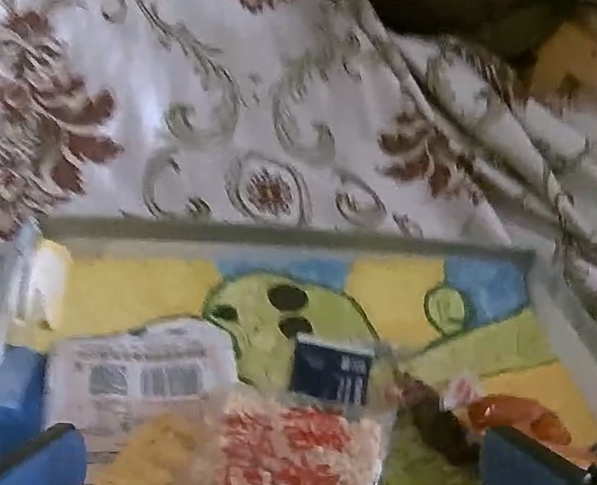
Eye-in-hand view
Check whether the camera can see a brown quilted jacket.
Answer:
Nope.
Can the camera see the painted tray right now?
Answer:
Yep.
